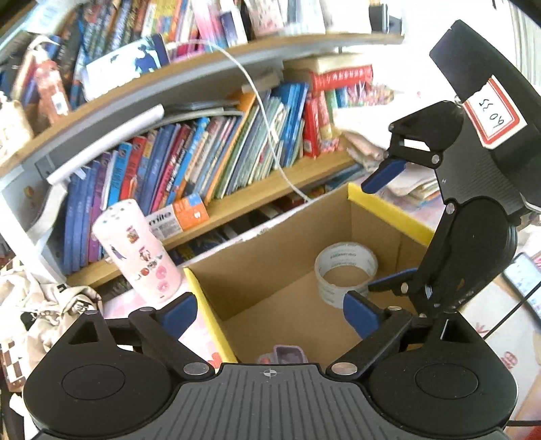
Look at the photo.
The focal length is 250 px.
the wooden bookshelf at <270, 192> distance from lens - 507 millimeters
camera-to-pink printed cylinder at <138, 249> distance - 331 millimeters
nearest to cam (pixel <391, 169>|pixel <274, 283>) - pixel <391, 169>
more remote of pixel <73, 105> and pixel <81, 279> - pixel <81, 279>
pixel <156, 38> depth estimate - 294 millimeters
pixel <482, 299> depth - 256 millimeters
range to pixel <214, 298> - 305 millimeters
